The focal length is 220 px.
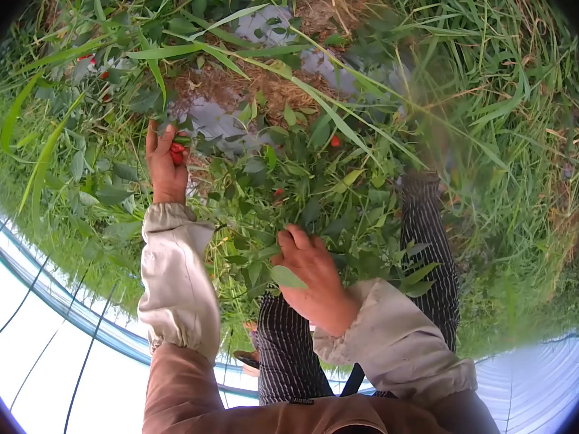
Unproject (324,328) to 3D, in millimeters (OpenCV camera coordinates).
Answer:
(44, 142, 256)

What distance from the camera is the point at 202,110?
537 mm

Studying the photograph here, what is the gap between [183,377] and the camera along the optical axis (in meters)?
0.17

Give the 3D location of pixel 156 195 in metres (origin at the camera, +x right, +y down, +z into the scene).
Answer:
(-0.227, -0.038, 0.332)

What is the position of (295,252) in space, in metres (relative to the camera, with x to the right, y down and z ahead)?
(0.008, 0.049, 0.306)

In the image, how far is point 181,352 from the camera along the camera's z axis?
8.34 inches

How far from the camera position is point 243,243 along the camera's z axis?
0.40 m

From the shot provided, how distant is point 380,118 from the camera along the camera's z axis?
0.43m

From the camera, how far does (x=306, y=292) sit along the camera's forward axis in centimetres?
27.2

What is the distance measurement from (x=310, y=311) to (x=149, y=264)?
10.00 inches

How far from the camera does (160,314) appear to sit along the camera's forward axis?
0.825 feet

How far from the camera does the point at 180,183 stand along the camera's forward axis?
1.173 feet

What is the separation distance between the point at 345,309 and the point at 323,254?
0.08 m

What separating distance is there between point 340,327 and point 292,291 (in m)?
0.08

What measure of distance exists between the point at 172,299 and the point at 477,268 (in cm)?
93.6

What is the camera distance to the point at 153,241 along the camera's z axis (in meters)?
0.29

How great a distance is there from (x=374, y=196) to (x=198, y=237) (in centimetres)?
29.1
